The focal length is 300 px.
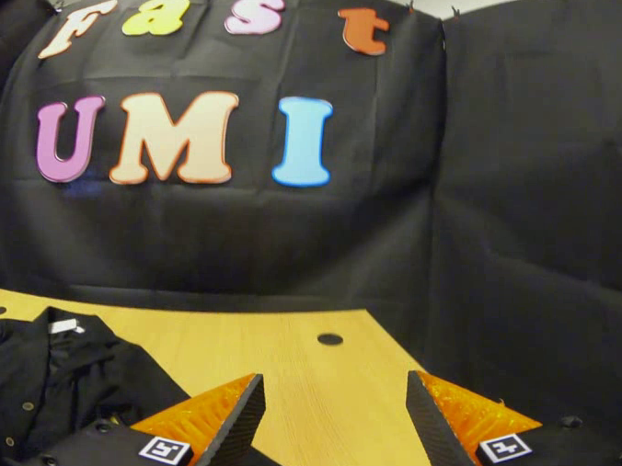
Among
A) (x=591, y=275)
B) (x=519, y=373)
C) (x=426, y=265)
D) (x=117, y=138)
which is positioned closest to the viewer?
(x=591, y=275)

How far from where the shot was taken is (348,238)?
0.910 metres

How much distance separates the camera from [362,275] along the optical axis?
935 millimetres

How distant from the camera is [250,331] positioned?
0.544 meters

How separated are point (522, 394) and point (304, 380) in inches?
23.21

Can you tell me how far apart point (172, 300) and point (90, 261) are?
30.1 centimetres

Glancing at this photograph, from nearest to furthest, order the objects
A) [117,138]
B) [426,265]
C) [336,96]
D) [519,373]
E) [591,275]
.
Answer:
[591,275] < [519,373] < [117,138] < [336,96] < [426,265]

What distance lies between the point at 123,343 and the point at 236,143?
62.4 cm

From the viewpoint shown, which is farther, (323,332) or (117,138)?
(117,138)

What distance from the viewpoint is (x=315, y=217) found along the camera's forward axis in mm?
872

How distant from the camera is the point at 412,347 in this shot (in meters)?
0.997

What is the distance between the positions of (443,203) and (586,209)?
49.3 centimetres

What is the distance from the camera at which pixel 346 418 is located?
1.002 ft

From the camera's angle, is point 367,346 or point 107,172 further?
point 107,172

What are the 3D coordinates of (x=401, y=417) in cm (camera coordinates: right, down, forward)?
(11.2, 26.1, 30.1)

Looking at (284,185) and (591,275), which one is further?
(284,185)

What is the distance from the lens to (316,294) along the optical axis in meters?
0.923

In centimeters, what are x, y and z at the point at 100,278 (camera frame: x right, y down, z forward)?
(-64.3, 13.1, 74.8)

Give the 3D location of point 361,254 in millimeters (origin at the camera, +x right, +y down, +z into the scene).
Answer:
(156, 71, 928)

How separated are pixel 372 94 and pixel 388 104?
64 millimetres

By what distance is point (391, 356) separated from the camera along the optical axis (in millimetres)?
463

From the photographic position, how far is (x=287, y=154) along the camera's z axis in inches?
32.44

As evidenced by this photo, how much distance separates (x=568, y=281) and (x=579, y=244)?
0.095 meters
